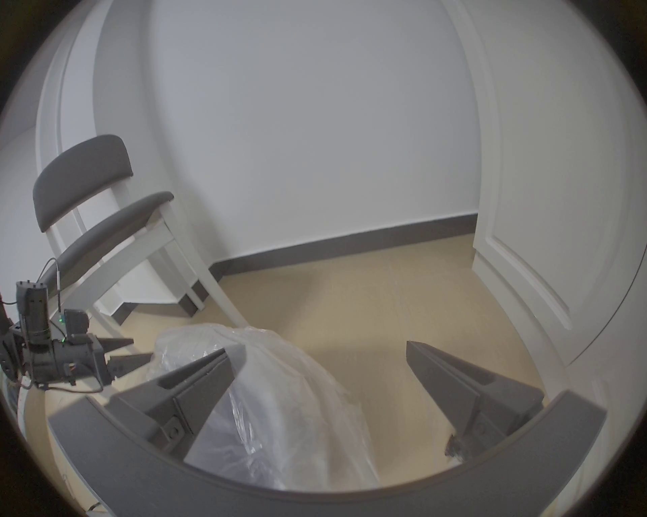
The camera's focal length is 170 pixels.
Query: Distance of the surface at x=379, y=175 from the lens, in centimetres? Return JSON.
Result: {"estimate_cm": 53.2}
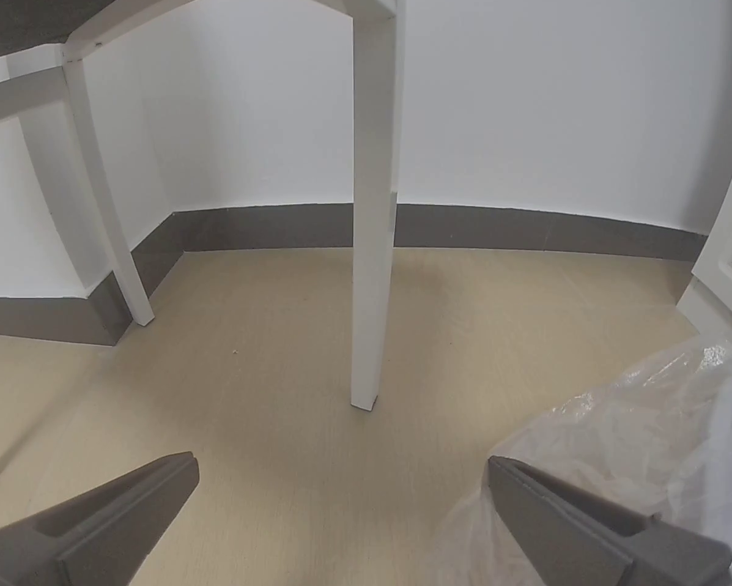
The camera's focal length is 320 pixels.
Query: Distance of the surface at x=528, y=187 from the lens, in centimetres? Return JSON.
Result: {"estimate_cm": 59.1}
